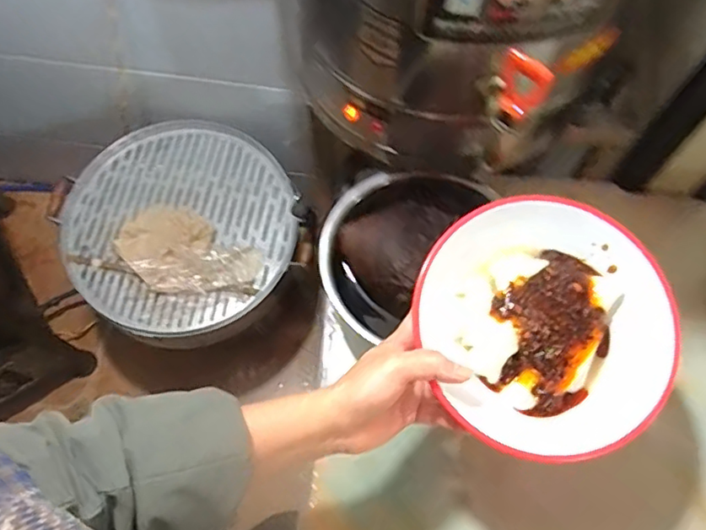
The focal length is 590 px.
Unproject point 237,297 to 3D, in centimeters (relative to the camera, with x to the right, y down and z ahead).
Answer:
(-21.6, 6.0, 108.7)

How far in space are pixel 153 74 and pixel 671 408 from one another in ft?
3.402

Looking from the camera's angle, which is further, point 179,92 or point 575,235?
point 179,92

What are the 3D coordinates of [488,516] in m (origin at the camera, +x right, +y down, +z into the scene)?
(0.130, 0.241, 0.575)

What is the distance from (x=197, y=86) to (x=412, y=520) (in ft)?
3.118

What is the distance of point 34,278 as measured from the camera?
1.682 metres

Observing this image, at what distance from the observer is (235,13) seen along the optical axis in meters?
1.021

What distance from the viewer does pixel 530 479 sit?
58.4 centimetres

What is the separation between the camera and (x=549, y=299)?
1.582 ft

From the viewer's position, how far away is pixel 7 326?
4.167 feet

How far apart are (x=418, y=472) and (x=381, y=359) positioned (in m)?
0.204

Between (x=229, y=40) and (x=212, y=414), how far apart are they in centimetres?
85.9

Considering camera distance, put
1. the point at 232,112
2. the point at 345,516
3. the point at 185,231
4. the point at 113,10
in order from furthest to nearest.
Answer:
the point at 232,112 > the point at 185,231 > the point at 113,10 > the point at 345,516

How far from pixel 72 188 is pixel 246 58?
432mm

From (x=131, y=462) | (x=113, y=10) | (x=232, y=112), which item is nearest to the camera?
(x=131, y=462)

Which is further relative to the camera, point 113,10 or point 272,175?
point 272,175

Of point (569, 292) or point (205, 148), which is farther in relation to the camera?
point (205, 148)

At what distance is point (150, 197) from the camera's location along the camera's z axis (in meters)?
1.174

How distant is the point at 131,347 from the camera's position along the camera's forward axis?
1.528 meters

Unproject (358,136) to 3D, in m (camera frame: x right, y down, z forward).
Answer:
(0.006, -0.141, 0.647)

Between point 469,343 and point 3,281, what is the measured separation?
125.9 centimetres

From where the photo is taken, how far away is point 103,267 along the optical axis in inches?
43.43

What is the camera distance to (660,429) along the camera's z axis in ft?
1.911
